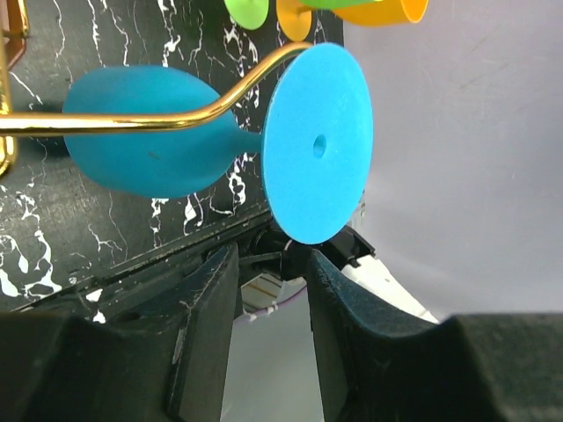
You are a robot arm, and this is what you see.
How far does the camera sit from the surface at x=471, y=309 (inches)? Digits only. 23.9
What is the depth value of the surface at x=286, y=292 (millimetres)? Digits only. 554
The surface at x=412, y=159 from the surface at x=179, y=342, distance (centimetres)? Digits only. 59.5
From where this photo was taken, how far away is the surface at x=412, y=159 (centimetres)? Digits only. 59.0
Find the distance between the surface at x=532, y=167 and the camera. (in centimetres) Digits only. 47.8
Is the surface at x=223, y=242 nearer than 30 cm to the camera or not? no
